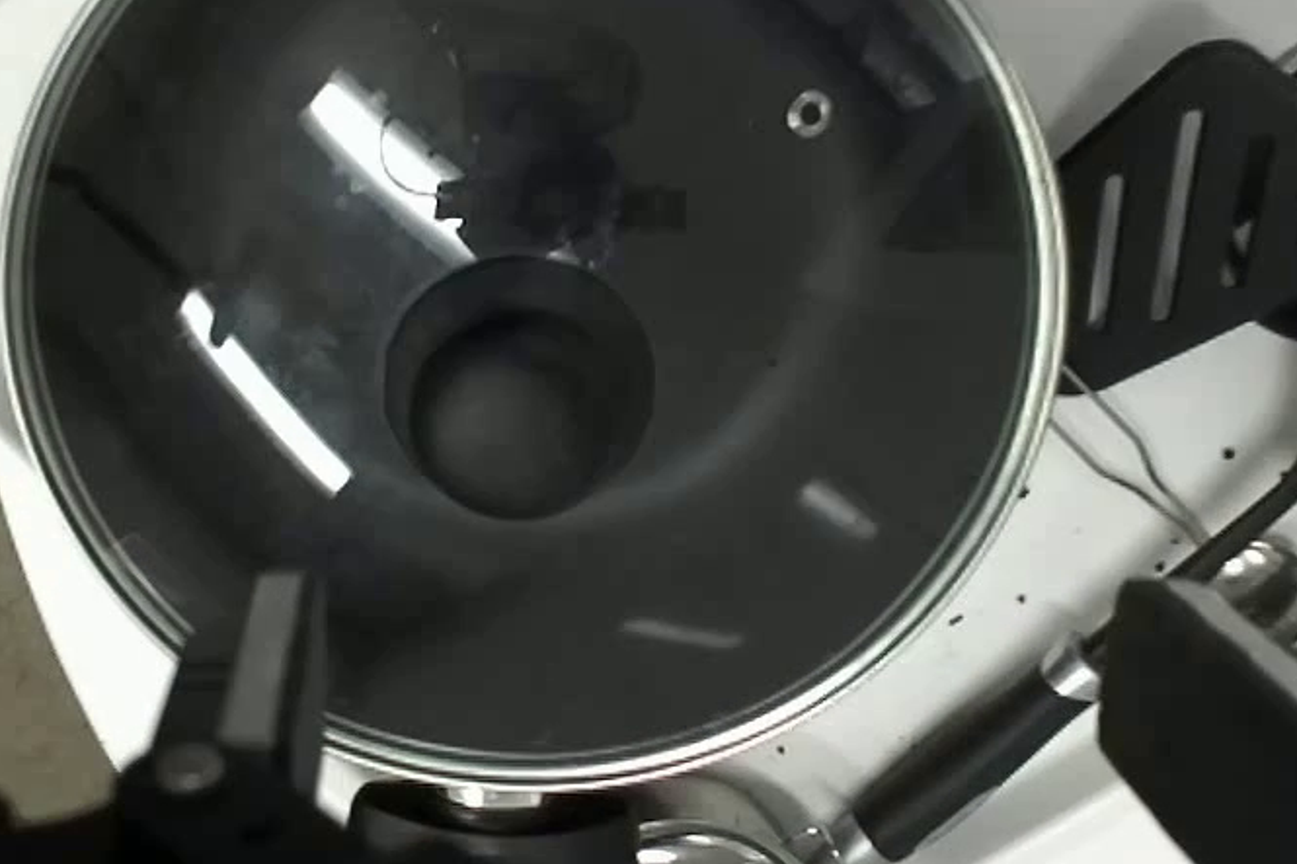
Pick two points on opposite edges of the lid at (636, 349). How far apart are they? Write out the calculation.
True span ≈ 24.0 cm
Edge pixels: (98, 4), (969, 562)
Apparent span = sqrt((969 - 98)^2 + (562 - 4)^2) = 1034 px
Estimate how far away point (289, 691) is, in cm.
13.1
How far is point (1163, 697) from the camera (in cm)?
14.7
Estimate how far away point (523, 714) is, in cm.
41.5
